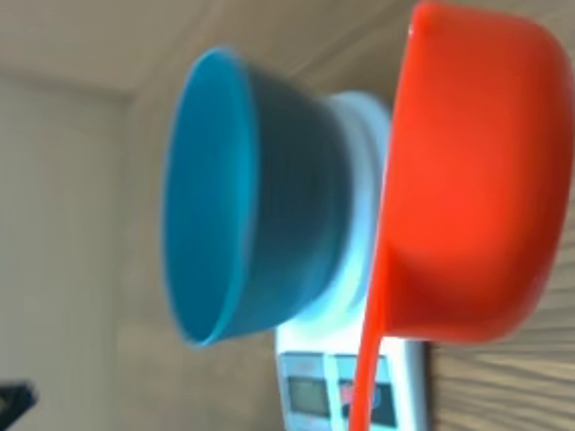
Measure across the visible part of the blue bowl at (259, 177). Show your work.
Real size ≈ 13.1 cm
Edges: (256, 71), (256, 329)
Size in the image = 329 - 71 = 258 px
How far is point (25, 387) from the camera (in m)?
0.40
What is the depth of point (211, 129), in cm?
42.9
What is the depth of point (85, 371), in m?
1.04
